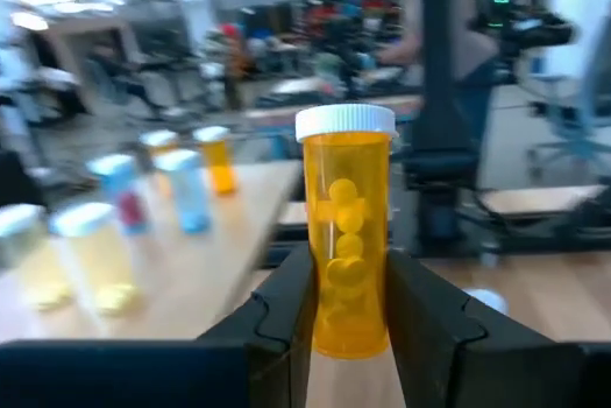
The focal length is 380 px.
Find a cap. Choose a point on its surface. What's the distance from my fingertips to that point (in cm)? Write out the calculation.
Where the fingertips would meet: at (355, 267), depth ≈ 11.0 cm
Cap: at (347, 117), depth ≈ 9.3 cm
Ahead = object depth − fingertip depth = 9.3 − 11.0 = -1.7 cm
Right of the fingertips ≈ -0.3 cm
Down from the fingertips ≈ -4.0 cm
Total distance = √(ahead² + right² + down²) = √((-1.7)² + (-0.3)² + (-4.0)²) = 4.4 cm
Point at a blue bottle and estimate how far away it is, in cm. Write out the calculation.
Position in the image: (179, 163)
Opposite edges: (173, 151), (206, 228)
Size in pixels = √((206 − 173)² + (228 − 151)²) = 84 px
True size ≈ 6.5 cm
Distance from the camera = focal length × true size ÷ size in pixels = 380 × 6.5 ÷ 84 = 29.4 cm
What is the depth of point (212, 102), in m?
5.150
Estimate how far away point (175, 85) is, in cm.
500.1
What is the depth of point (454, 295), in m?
0.075
